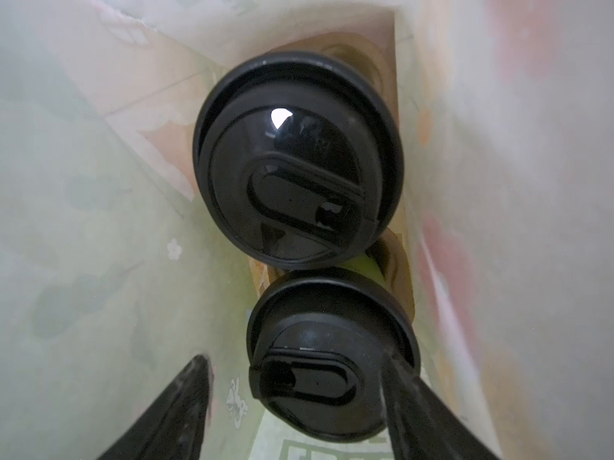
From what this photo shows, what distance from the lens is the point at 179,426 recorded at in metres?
0.075

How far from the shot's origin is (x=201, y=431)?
0.288 feet

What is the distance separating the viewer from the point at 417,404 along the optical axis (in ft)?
0.239

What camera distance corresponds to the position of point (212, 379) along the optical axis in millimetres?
237

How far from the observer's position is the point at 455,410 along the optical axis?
6.32 inches

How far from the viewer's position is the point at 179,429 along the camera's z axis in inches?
2.95

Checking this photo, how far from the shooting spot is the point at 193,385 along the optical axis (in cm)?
8.1

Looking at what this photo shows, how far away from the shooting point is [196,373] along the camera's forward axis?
0.083 metres
